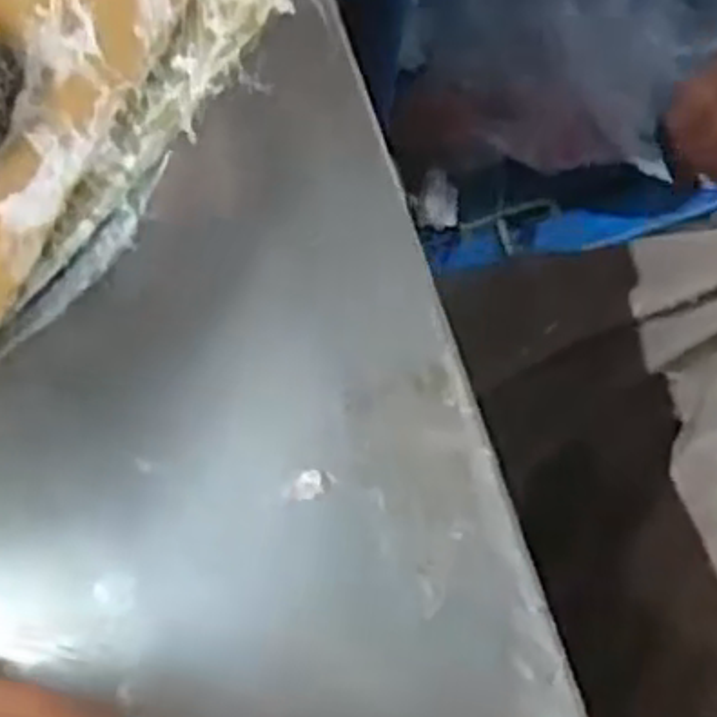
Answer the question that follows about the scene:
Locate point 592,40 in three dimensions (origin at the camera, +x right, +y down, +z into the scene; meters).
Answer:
(0.228, -0.308, 1.071)

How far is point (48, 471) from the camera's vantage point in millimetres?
325

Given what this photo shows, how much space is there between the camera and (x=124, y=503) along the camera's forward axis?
32.2cm

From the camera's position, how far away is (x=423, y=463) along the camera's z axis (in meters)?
0.319

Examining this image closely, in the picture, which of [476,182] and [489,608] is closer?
[489,608]

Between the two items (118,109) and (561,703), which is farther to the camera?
(561,703)

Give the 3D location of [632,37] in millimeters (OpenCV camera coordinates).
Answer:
(268, -313, 1075)

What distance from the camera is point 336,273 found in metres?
0.343

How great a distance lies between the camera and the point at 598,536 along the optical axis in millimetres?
464

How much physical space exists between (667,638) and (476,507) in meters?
0.172

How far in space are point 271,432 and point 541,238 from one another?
83.9 centimetres

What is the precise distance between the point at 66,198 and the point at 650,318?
11.10 inches

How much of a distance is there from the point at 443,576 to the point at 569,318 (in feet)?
0.654

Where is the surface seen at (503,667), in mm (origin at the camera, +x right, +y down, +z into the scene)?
(41, 87, 306)

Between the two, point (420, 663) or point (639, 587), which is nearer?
point (420, 663)

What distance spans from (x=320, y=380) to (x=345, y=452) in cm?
2.5

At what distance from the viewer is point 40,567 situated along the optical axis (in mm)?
317

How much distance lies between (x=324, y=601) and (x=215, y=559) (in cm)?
3.4

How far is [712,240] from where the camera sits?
1.593ft

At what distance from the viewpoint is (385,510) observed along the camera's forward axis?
12.45 inches

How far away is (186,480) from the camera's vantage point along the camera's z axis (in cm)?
32.4

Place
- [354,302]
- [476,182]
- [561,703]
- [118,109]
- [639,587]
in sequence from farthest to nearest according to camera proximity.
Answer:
[476,182] > [639,587] > [354,302] > [561,703] > [118,109]

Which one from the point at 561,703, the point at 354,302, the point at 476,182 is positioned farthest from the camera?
the point at 476,182
